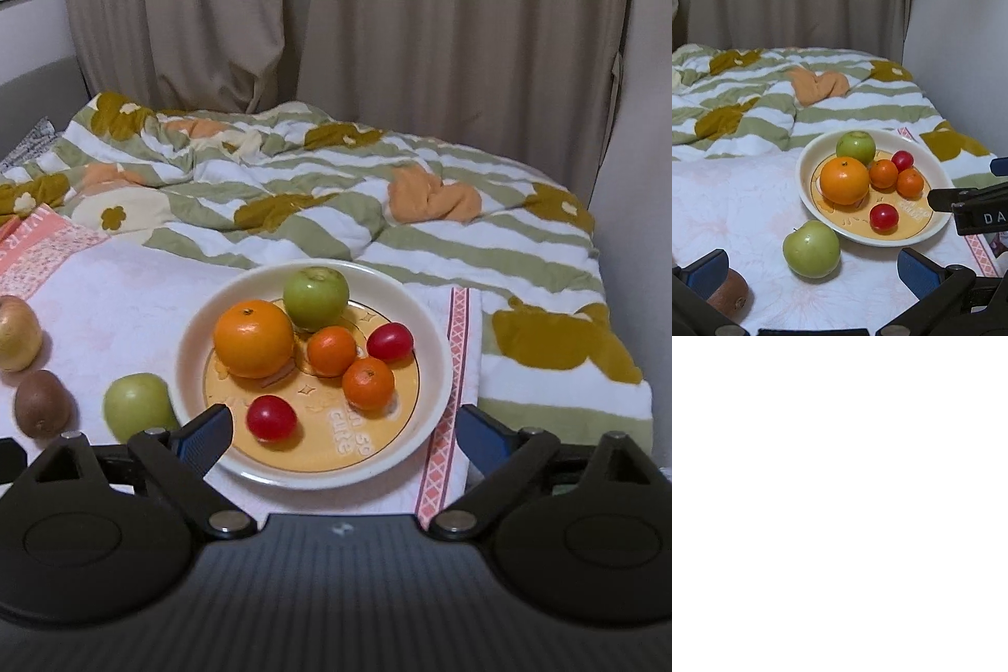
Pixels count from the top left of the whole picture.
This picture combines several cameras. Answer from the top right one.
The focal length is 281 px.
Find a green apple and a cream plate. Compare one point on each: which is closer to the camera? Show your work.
Green apple: pixel (856, 146), depth ≈ 35.0 cm
Cream plate: pixel (936, 227), depth ≈ 28.4 cm
Compare the depths: 28.4 < 35.0
Answer: cream plate
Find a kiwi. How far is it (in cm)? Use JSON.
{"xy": [731, 293], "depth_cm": 22.6}
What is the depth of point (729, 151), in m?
0.63
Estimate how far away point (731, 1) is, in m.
1.10
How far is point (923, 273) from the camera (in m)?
0.11
